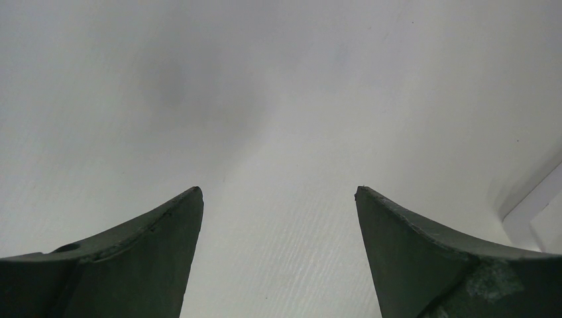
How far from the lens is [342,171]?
0.21m

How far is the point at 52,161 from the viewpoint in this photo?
0.17m

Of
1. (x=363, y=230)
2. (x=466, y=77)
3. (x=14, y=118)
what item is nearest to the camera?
(x=363, y=230)

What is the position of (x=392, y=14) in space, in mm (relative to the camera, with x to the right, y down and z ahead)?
(84, -111, 215)

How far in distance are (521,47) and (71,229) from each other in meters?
0.37

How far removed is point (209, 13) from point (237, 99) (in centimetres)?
5.9

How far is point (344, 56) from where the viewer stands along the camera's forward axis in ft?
0.69

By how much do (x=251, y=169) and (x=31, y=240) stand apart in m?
0.14

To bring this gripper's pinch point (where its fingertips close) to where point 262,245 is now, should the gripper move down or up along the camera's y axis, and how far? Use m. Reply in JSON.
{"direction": "down", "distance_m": 0.043}

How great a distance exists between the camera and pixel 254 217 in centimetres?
20.1

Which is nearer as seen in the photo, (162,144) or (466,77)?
(162,144)

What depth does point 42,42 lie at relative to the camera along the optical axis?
172 millimetres

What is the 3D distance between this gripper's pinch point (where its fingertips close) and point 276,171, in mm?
54

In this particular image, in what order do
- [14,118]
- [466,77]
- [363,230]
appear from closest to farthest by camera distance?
[363,230] → [14,118] → [466,77]

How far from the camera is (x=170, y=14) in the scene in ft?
0.61

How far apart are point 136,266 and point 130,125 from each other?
12.9cm

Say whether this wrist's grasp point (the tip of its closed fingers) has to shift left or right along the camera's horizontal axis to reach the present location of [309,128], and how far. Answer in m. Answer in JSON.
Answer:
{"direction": "right", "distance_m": 0.021}

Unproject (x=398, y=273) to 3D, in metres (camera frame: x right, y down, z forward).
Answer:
(0.041, 0.040, 0.099)

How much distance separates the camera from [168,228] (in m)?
0.10

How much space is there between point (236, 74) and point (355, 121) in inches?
3.66

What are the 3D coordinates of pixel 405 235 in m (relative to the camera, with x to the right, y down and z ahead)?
(0.040, 0.025, 0.093)

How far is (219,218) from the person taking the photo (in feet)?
0.64

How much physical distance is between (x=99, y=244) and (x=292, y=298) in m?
0.17

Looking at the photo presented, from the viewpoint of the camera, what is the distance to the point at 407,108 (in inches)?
8.67

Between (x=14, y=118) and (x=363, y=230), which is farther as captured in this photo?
(x=14, y=118)

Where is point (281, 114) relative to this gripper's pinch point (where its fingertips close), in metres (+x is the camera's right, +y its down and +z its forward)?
(0.001, -0.050, 0.052)

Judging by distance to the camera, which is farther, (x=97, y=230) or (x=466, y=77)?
(x=466, y=77)
